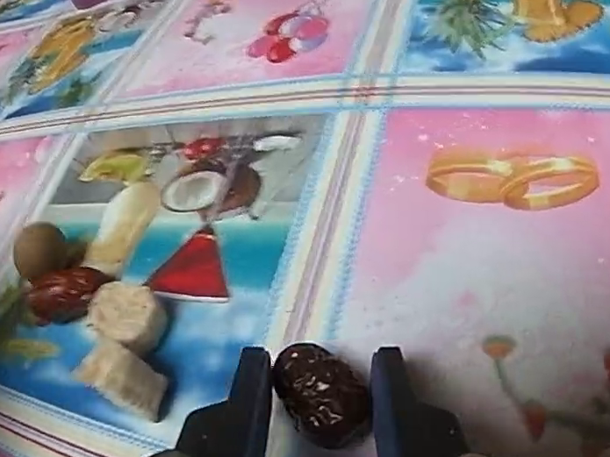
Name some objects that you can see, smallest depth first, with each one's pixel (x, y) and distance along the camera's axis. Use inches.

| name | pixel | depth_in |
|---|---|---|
| reddish brown date | [57, 296] | 6.3 |
| brown round nut | [39, 249] | 6.6 |

